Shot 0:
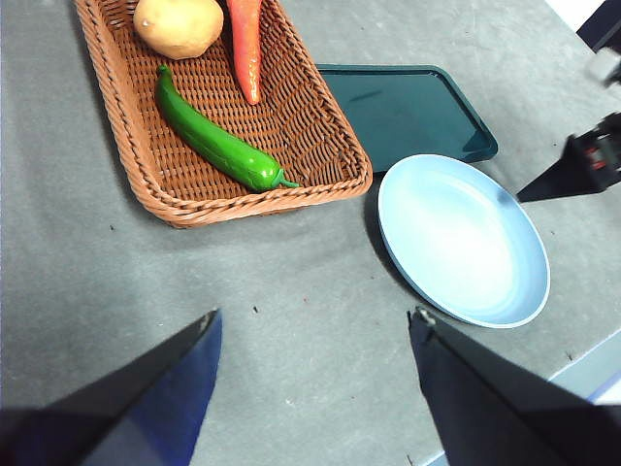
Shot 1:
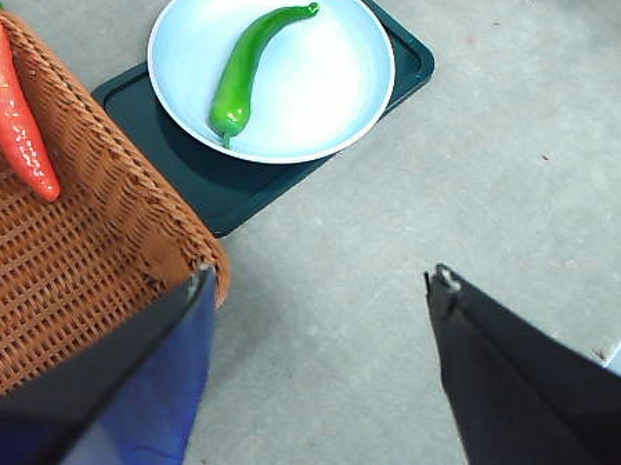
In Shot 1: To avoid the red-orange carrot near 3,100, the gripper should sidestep right.
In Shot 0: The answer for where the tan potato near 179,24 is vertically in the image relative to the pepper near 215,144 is up.
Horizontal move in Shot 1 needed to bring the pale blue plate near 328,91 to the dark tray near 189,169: left.
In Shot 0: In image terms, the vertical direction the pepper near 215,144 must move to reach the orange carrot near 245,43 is up.
